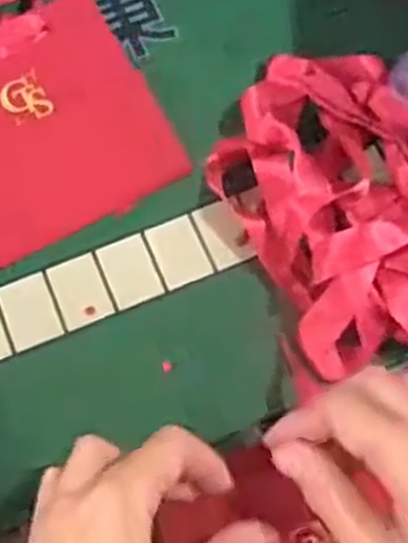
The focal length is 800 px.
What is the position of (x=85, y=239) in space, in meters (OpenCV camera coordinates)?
(-0.070, -0.019, 0.475)

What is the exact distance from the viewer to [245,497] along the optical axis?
0.439m

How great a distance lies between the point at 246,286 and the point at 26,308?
0.127m

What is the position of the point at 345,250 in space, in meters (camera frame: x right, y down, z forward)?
(0.076, -0.013, 0.450)

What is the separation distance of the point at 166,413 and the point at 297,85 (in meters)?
0.207

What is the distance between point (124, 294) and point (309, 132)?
152 millimetres

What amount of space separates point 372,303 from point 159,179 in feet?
0.462

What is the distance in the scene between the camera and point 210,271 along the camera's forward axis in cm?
47.3

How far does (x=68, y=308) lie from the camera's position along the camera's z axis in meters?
0.462

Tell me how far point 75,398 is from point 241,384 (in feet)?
0.300

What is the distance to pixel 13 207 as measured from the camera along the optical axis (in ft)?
1.539

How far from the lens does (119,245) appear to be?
1.558 ft

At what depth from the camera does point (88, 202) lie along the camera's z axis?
479 millimetres

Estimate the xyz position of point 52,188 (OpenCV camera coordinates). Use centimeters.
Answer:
(-9.2, -5.0, 47.6)

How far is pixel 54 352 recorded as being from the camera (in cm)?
45.6

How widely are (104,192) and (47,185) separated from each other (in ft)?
0.114

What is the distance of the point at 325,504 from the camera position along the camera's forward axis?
34.8 centimetres

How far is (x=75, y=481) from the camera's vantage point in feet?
1.247
